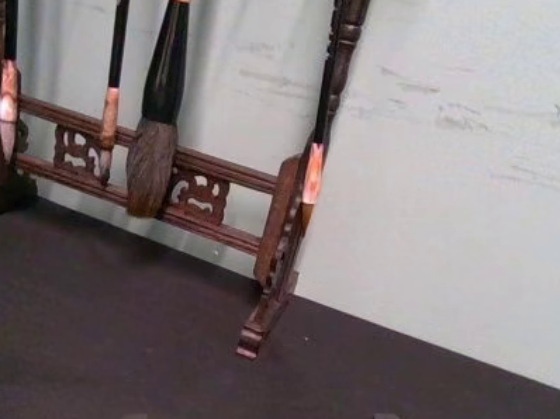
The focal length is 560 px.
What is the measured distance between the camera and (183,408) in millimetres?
297

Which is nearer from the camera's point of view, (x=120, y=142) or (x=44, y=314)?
(x=44, y=314)

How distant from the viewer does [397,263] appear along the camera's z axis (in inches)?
16.13

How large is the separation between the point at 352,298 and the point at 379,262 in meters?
0.037

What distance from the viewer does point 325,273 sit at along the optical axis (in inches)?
16.92

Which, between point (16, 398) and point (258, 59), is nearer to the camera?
point (16, 398)

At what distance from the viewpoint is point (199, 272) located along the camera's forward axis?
1.445ft

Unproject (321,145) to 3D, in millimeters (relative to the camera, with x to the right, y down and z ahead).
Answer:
(24, -38, 340)

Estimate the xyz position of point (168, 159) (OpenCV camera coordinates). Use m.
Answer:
(-0.073, -0.032, 0.360)

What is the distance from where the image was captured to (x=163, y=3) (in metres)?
0.415

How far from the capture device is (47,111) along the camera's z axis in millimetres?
402

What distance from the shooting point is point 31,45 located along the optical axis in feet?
1.513

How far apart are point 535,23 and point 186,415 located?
302 millimetres

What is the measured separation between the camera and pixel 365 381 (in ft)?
1.172

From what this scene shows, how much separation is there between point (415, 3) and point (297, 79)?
8.8 cm

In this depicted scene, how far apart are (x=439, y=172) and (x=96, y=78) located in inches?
10.93

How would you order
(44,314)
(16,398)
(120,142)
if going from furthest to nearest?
(120,142)
(44,314)
(16,398)

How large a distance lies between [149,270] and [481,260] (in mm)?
243

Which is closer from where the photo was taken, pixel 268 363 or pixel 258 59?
pixel 268 363

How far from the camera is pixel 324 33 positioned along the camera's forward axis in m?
0.385

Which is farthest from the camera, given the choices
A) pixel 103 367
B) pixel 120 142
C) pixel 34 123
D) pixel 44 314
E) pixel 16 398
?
pixel 34 123

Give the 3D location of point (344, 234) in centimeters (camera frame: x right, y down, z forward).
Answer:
(4.7, 1.9, 41.7)

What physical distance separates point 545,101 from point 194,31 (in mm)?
239
